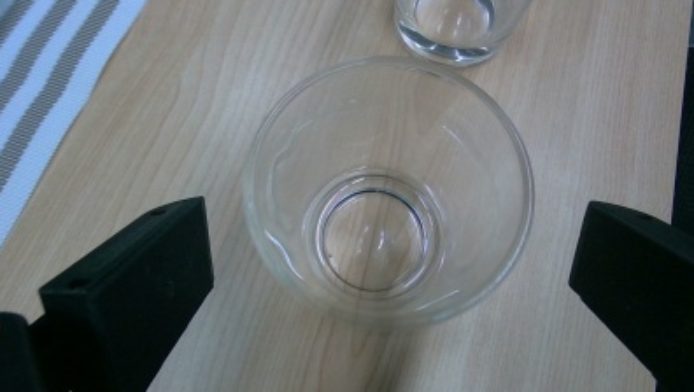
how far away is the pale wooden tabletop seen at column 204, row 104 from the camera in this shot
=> ~200 mm.
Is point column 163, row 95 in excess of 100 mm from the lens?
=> Yes.
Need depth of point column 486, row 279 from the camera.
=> ~169 mm.
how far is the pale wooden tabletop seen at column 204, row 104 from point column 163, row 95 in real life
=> ~23 mm.
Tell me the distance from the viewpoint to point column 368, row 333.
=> ~165 mm.
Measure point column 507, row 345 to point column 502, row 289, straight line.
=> ~24 mm.
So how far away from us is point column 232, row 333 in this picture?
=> ~167 mm.
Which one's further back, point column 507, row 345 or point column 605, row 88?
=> Point column 605, row 88.
